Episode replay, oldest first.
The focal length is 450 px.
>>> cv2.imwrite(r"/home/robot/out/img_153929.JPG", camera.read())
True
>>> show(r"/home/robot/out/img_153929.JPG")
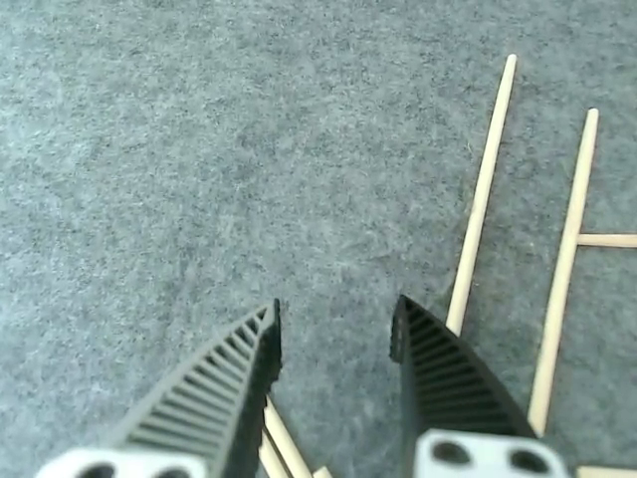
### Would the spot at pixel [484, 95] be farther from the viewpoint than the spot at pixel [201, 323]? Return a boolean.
true

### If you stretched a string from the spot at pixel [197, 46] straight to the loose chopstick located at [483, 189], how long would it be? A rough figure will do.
~16 cm

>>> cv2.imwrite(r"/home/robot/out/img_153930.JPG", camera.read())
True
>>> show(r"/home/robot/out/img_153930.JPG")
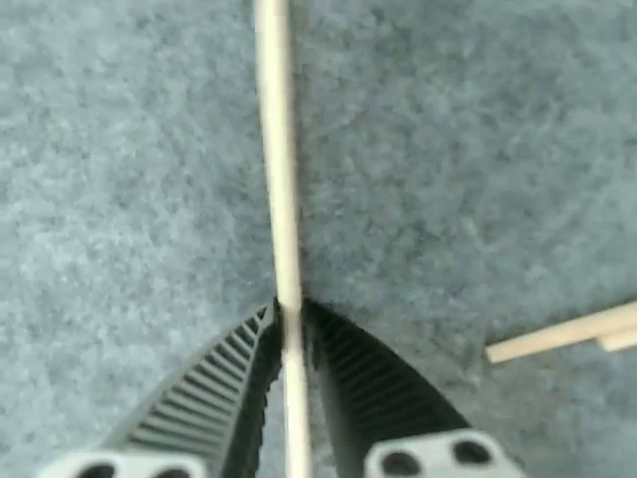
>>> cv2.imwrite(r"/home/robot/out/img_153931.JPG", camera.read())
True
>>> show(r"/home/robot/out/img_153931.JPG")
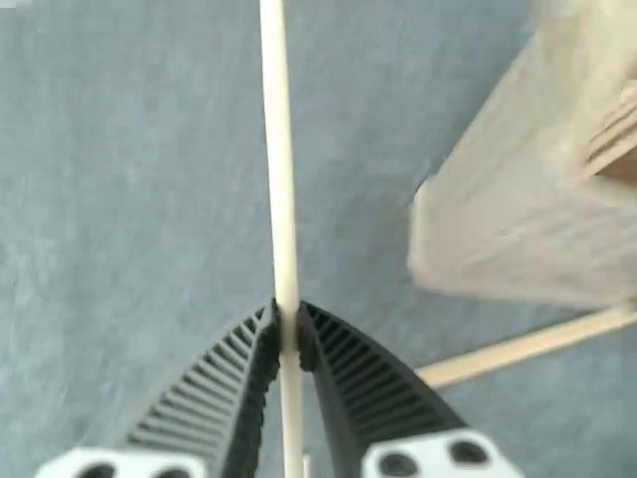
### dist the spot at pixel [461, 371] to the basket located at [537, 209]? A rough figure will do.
~14 cm

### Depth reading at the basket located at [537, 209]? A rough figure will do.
~17 cm

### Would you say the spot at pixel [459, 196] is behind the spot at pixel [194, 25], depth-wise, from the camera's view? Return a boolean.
false

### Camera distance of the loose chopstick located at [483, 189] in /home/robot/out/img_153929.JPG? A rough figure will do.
~20 cm

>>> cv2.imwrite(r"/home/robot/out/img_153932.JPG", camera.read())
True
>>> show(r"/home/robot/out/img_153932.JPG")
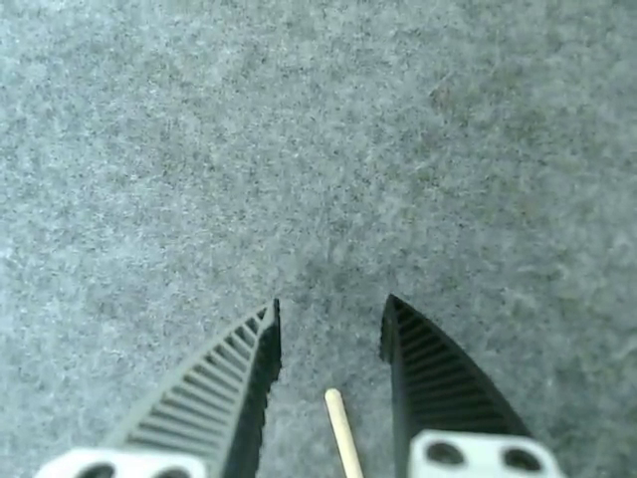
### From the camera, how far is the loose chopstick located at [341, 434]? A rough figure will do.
~16 cm

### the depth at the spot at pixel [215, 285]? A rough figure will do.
~16 cm

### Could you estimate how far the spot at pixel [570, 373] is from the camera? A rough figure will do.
~16 cm

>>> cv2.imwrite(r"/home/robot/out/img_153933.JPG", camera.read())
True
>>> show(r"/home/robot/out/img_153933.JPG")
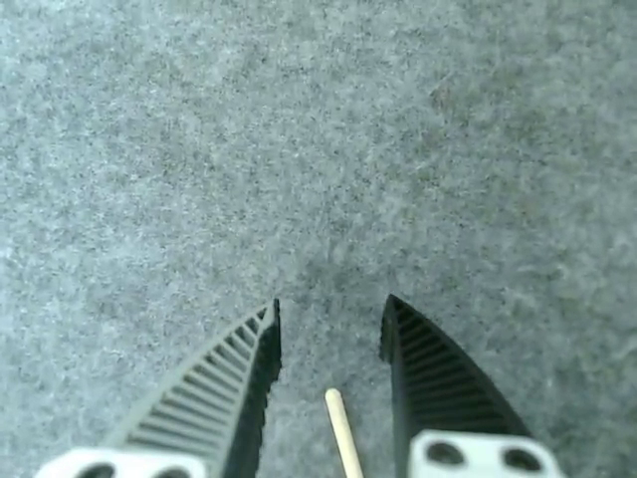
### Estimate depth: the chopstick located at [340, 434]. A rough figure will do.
~16 cm

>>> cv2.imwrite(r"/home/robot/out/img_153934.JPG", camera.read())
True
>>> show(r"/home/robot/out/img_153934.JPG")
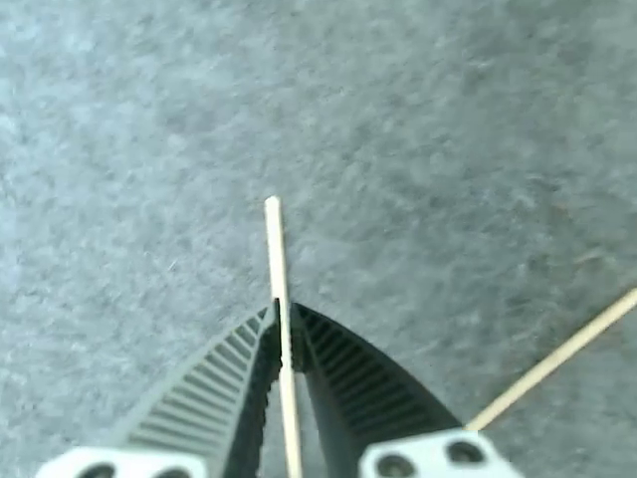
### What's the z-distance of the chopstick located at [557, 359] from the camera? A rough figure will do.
~21 cm

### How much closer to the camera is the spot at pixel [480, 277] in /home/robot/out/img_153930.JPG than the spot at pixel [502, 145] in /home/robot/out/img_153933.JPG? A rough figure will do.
4 cm

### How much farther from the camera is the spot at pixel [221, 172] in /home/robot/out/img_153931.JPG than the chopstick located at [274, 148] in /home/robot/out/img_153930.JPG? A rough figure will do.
20 cm

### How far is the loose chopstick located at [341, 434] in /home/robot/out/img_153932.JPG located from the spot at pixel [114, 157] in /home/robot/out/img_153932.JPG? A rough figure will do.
~13 cm

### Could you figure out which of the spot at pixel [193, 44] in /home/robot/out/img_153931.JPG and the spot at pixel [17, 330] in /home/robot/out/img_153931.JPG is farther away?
the spot at pixel [193, 44] in /home/robot/out/img_153931.JPG

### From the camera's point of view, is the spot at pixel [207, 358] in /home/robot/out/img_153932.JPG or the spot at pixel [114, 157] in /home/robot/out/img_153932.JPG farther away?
the spot at pixel [114, 157] in /home/robot/out/img_153932.JPG

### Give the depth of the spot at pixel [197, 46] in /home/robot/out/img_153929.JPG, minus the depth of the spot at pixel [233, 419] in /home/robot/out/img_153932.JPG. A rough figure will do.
15 cm

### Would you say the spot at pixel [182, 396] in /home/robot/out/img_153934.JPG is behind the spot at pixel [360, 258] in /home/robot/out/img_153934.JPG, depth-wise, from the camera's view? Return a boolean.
false

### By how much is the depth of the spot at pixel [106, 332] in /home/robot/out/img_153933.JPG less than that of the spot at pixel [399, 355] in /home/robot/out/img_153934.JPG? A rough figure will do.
5 cm

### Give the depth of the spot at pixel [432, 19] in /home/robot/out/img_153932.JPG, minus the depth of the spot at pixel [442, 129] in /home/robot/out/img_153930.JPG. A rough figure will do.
6 cm

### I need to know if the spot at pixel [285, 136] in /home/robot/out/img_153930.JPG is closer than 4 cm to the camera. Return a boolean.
false

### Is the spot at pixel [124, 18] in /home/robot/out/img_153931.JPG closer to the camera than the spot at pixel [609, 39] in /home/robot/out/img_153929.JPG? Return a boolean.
false

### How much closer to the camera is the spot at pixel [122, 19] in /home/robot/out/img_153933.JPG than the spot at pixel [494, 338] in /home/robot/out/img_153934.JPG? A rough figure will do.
4 cm

